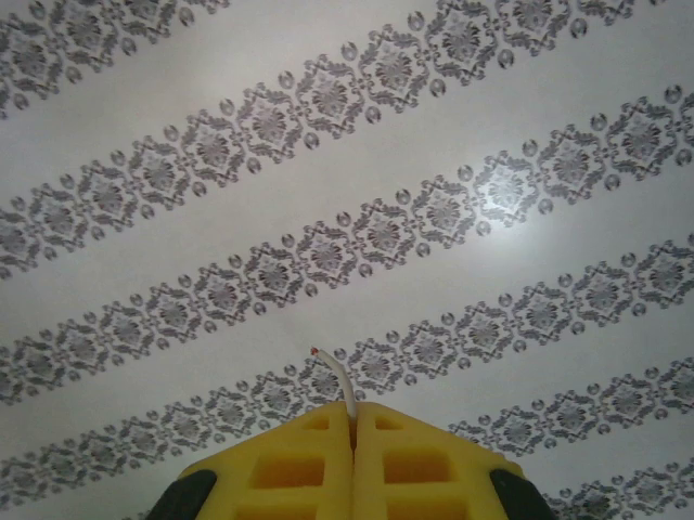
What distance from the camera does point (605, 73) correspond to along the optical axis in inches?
13.84

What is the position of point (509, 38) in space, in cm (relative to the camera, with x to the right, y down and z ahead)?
(13.3, -18.7, 34.8)

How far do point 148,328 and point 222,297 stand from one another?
0.312 feet

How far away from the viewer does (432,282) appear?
0.42 m

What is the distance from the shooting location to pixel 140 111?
388 mm

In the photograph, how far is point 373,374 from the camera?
0.46m

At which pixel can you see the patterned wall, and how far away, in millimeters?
(434, 163), 386 millimeters

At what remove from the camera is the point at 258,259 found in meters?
0.43

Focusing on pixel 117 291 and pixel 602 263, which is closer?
pixel 602 263

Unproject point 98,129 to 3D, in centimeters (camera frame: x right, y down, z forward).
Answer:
(-23.3, -12.7, 39.6)

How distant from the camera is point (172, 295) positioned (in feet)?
1.46

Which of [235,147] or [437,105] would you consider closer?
[437,105]

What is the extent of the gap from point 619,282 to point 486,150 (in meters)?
0.19

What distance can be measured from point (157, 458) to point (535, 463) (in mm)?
449

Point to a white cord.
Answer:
(345, 381)

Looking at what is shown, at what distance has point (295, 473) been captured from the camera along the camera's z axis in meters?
0.07

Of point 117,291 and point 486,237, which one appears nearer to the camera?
point 486,237

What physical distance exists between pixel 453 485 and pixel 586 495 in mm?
566

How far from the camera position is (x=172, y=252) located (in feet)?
1.41
